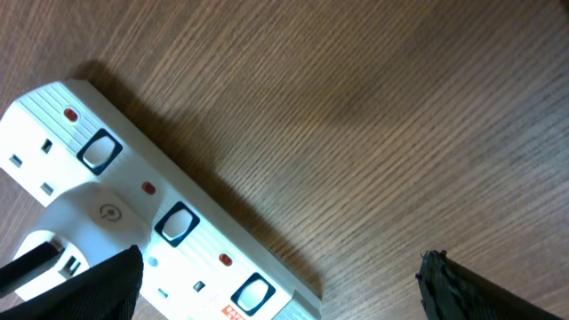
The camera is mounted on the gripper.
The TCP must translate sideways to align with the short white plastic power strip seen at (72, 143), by 10.9 cm left.
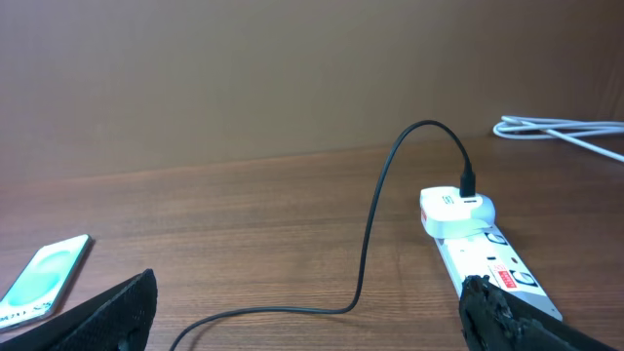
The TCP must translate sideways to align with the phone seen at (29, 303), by 31.3 cm left.
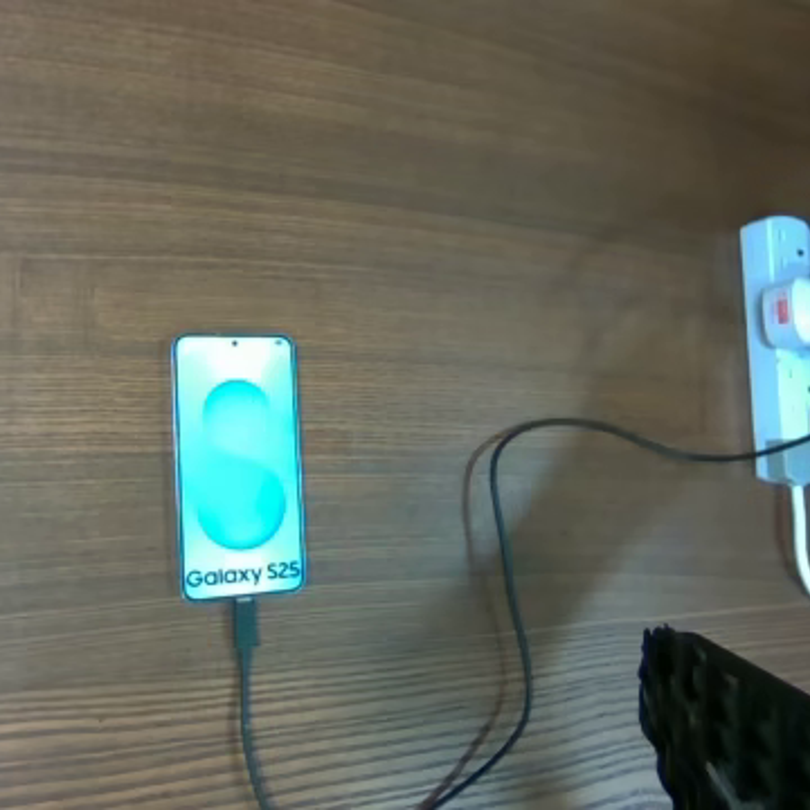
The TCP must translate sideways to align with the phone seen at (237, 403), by 4.5 cm left.
